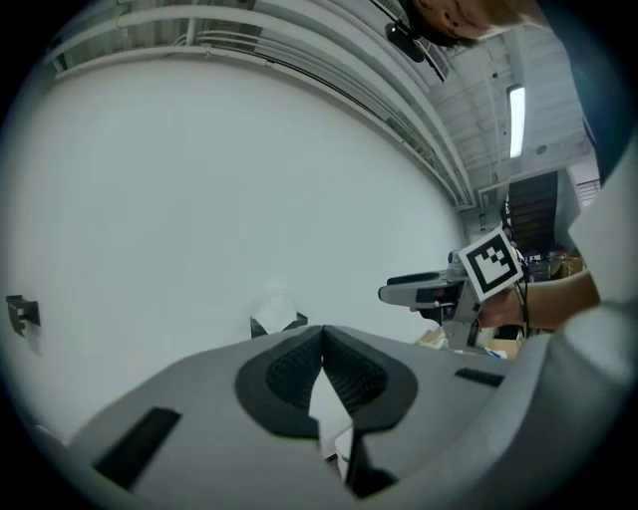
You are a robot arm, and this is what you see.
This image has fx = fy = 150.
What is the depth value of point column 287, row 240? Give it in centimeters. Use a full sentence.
Point column 287, row 240 has a depth from the camera of 54.0cm.

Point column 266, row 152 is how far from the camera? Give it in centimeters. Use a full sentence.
Along the camera's viewing axis, point column 266, row 152 is 53.5cm out.

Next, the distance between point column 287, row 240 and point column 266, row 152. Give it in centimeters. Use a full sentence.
The straight-line distance between point column 287, row 240 and point column 266, row 152 is 38.5cm.

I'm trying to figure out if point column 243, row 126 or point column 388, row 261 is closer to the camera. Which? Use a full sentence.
Checking point column 243, row 126 against point column 388, row 261, the one with less depth is point column 243, row 126.

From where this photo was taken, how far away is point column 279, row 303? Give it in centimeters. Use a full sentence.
The z-distance from the camera to point column 279, row 303 is 46.1cm.

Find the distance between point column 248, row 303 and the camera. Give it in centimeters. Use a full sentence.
Point column 248, row 303 appears at a camera distance of 44.2cm.

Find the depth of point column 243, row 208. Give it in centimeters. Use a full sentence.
In this image, the depth of point column 243, row 208 is roughly 47.0cm.

